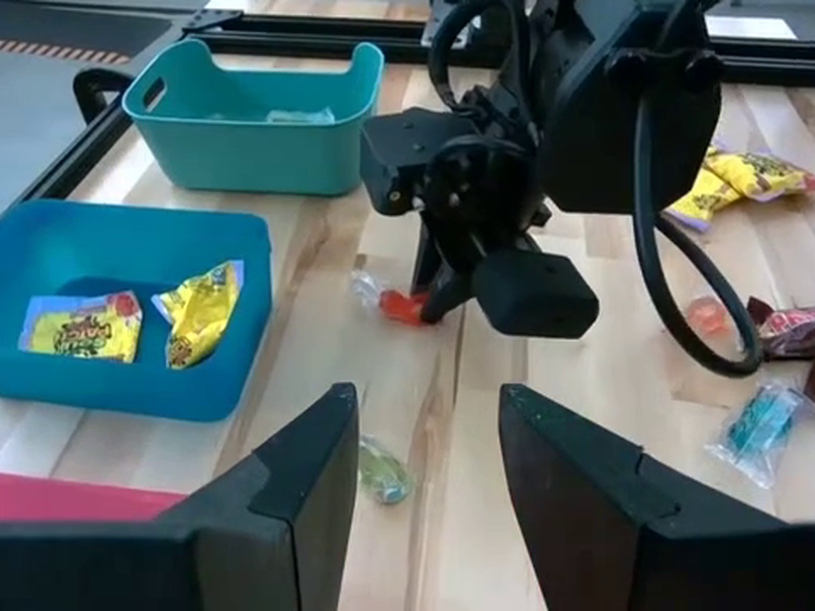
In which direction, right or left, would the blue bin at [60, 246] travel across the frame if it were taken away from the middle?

left

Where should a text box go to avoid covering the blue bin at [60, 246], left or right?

right

